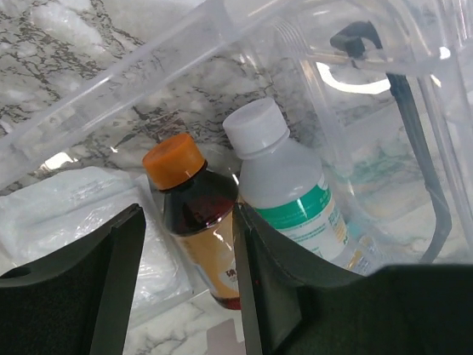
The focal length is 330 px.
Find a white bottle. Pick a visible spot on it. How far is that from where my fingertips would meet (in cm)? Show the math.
Where the fingertips would meet: pixel (187, 210), depth ≈ 14.9 cm
White bottle: pixel (282, 183), depth ≈ 16.3 cm
Ahead = object depth - fingertip depth = 16.3 - 14.9 = 1.4 cm
Right of the fingertips ≈ 4.6 cm
Down from the fingertips ≈ -1.1 cm
Distance = sqrt(ahead^2 + right^2 + down^2) = sqrt(1.4^2 + 4.6^2 + (-1.1)^2) = 4.9 cm
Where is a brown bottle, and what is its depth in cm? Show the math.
Location: (199, 196)
Edge pixels: (177, 240), (233, 203)
Size in the image = sqrt((233 - 177)^2 + (240 - 203)^2) = 67 px
Real size ≈ 3.5 cm
Depth = focal length * real size / size in the image = 330 * 3.5 / 67 = 17.2 cm
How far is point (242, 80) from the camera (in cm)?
18.6
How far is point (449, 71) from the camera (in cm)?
19.5
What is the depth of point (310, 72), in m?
0.19
